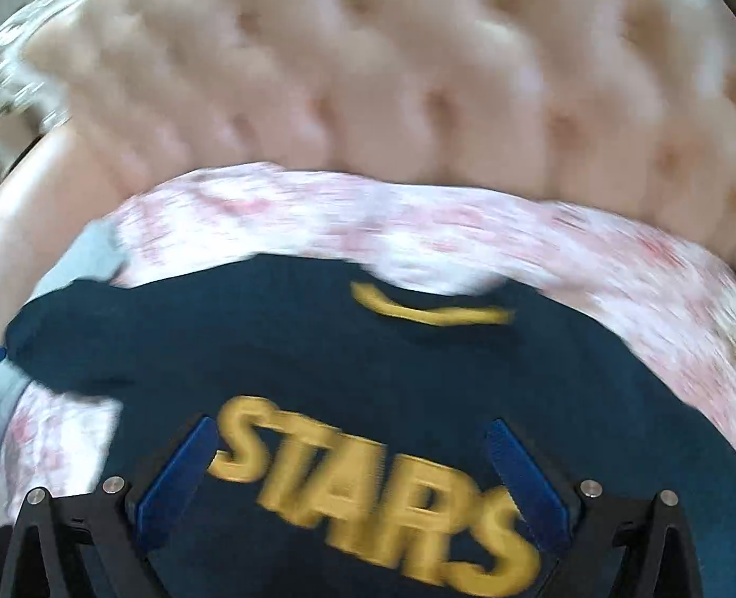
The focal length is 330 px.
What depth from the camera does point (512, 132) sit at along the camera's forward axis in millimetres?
264

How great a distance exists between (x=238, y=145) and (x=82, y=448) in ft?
1.329

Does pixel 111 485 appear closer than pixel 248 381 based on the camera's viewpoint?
Yes

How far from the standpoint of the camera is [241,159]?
41.3 centimetres

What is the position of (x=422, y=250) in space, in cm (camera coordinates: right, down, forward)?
(4.3, -3.9, 25.6)

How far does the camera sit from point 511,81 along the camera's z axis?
0.737 ft

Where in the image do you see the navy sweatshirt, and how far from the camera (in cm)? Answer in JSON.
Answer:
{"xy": [357, 368], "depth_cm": 17.9}

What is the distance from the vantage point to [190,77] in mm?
315

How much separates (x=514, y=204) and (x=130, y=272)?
1.328ft

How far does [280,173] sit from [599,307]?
36.1cm

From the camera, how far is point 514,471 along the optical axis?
79mm

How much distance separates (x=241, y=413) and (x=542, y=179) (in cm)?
33.4

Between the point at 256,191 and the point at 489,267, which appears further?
the point at 256,191

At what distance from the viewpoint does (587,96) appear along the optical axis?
20.0cm

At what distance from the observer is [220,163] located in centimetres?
42.8

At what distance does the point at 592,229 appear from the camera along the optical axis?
0.250 m

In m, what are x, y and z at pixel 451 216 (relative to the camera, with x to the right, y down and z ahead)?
(0.074, -0.073, 0.279)
